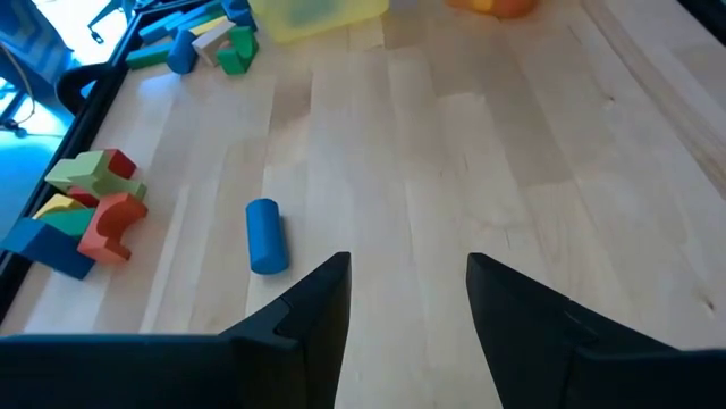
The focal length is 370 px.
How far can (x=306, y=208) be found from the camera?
13.38 inches

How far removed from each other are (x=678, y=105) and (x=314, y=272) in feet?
1.287

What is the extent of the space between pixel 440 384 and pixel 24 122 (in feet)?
9.449

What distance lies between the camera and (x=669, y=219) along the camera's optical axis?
272 millimetres

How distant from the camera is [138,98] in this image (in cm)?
49.5

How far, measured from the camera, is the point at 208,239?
1.121 feet

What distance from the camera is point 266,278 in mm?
308

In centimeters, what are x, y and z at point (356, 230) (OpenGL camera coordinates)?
(-0.8, -1.9, -31.7)

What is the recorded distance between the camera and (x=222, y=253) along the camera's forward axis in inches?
12.98

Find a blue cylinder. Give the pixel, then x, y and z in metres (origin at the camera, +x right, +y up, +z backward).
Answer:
[264, 236], at (-0.082, -0.023, -0.299)

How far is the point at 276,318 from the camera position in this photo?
6.6 centimetres

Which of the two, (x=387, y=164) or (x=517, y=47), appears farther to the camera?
(x=517, y=47)

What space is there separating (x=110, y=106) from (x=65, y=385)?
1.908 ft

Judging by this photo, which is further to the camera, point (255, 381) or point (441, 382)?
point (441, 382)

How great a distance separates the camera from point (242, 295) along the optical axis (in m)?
0.303

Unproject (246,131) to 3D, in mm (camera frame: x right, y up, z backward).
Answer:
(-135, 87, -415)

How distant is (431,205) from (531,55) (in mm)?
220

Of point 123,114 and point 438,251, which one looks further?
point 123,114
